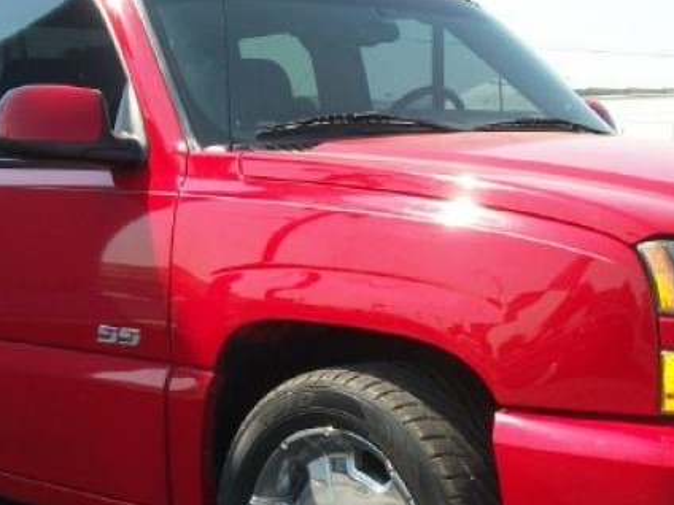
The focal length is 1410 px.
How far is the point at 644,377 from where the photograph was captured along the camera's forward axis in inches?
104

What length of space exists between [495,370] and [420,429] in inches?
9.3

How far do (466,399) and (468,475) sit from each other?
0.21 metres

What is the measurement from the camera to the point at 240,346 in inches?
133

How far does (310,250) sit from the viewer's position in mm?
3116

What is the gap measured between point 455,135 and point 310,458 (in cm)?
97

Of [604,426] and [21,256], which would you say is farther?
[21,256]

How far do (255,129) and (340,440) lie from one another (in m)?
0.88

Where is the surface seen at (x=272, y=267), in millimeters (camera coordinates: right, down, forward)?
(-145, 35, 3195)

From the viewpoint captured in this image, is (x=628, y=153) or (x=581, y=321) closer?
(x=581, y=321)

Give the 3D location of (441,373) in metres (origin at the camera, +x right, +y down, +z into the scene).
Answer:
(0.23, 0.27, 3.08)

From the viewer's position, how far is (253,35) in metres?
3.87

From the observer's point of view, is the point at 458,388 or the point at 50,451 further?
the point at 50,451

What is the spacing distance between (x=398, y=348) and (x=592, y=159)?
24.2 inches

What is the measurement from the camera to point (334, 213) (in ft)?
10.2

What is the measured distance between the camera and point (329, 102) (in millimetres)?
3820

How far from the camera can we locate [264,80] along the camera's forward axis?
148 inches

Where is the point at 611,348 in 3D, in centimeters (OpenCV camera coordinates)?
(52, 18, 267)

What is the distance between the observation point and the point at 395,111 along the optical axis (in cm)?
389

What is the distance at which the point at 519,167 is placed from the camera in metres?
3.08

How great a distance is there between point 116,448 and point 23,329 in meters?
0.47
